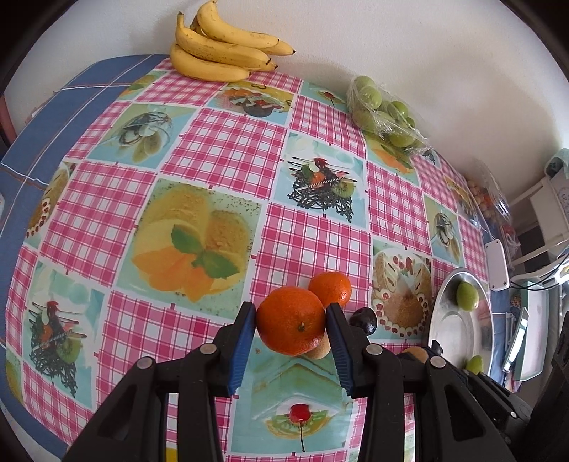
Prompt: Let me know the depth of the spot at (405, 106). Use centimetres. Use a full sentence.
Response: Looking through the camera, the spot at (405, 106) is about 30.1cm away.

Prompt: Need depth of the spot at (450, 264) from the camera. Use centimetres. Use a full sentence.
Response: The spot at (450, 264) sits 28.5cm from the camera.

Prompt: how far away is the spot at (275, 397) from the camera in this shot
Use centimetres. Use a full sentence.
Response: The distance between the lens and the spot at (275, 397) is 15.4cm.

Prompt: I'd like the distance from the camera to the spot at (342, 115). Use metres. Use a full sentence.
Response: The z-distance from the camera to the spot at (342, 115) is 0.327m.

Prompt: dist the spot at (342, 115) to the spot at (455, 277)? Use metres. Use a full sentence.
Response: From the spot at (342, 115) to the spot at (455, 277) it is 0.322m.

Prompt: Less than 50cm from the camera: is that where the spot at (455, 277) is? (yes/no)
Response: Yes.

